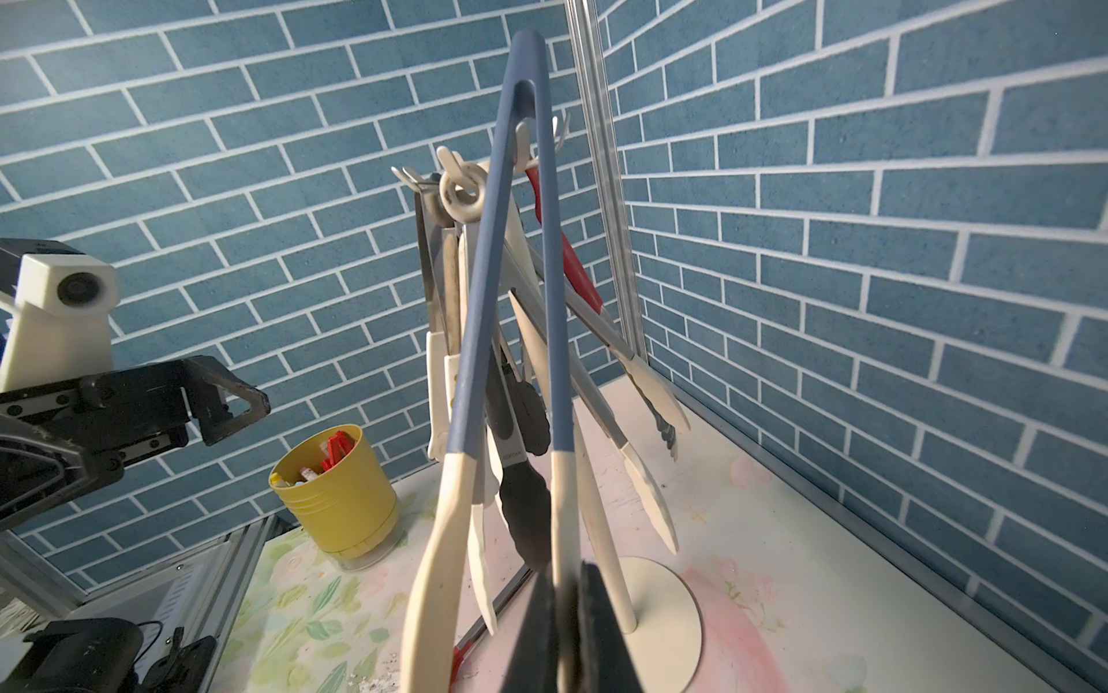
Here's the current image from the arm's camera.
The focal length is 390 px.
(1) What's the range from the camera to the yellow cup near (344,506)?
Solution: Approximately 50.0 cm
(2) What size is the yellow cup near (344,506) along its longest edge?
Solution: Approximately 17.5 cm
